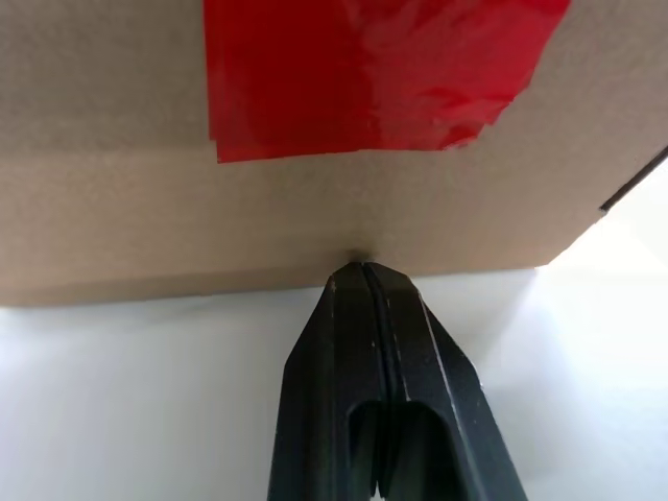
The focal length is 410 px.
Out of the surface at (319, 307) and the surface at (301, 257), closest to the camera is the surface at (319, 307).
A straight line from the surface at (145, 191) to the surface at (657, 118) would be 3.2 inches long.
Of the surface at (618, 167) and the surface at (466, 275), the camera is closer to the surface at (618, 167).
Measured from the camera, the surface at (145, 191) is 2.6 inches away.
